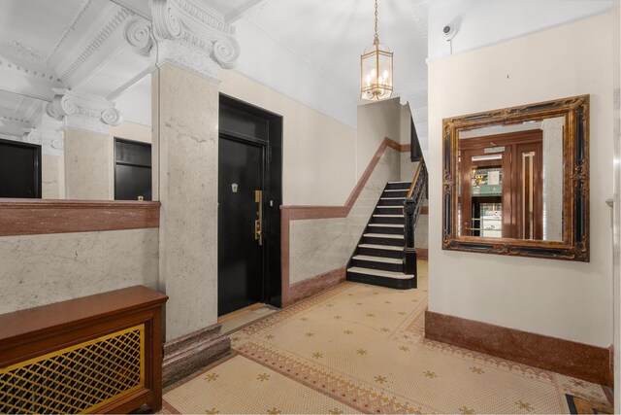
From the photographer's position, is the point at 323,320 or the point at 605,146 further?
the point at 323,320

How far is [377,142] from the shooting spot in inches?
263

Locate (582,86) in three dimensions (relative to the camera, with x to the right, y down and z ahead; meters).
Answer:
(2.13, -0.94, 2.21)

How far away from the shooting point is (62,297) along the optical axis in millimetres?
1850

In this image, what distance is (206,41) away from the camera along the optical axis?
250 centimetres

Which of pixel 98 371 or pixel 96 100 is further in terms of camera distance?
pixel 96 100

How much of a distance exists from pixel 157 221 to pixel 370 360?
2168mm

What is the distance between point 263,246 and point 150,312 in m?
2.03

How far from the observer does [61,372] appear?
1.60 metres

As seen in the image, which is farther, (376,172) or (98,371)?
(376,172)

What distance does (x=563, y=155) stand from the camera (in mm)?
2285

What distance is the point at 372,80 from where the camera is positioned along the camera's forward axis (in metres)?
2.74

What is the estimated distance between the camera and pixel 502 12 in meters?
2.52

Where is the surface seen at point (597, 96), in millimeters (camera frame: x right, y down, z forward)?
(2189, -845, 2160)

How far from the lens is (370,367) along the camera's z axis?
2.37 metres

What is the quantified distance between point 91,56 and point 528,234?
14.3 ft

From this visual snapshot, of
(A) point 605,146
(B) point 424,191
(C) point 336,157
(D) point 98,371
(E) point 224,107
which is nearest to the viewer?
(D) point 98,371

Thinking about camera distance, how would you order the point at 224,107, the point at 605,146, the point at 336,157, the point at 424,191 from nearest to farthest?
the point at 605,146
the point at 224,107
the point at 336,157
the point at 424,191

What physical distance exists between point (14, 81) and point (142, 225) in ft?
5.03

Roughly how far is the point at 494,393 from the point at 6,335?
295 centimetres

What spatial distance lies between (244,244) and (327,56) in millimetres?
2933

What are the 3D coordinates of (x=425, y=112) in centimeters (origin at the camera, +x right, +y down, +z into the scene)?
(194, -160, 476)

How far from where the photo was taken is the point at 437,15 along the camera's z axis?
111 inches
